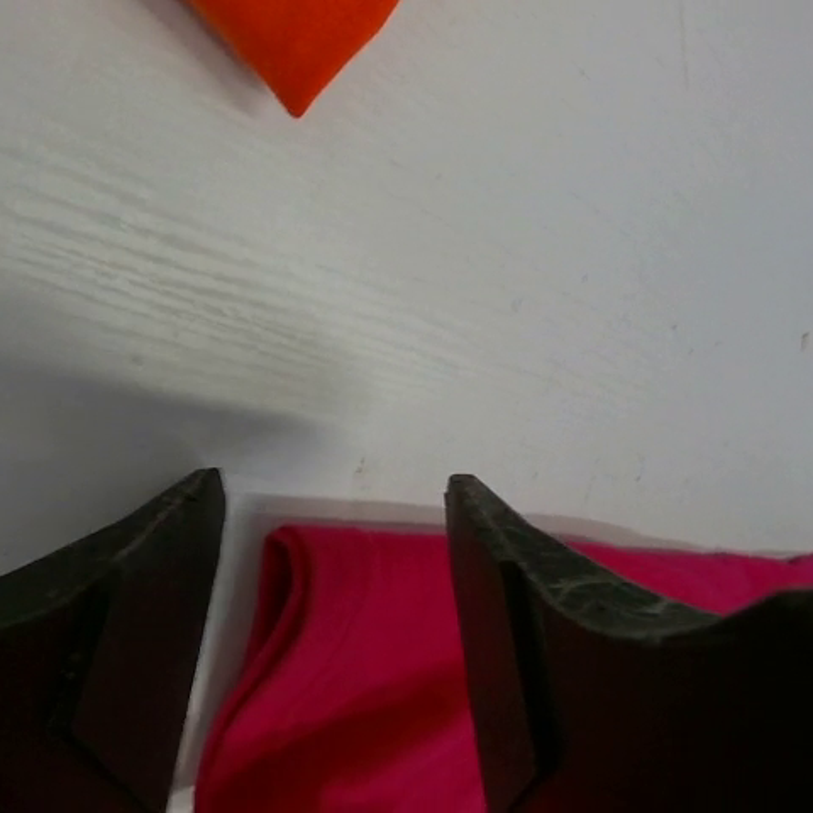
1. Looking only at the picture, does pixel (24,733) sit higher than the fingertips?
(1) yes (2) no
2
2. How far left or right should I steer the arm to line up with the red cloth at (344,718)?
right: 2 millimetres
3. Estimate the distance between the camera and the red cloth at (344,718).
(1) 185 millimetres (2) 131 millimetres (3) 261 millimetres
1
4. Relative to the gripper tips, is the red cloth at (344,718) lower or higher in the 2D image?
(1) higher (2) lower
2
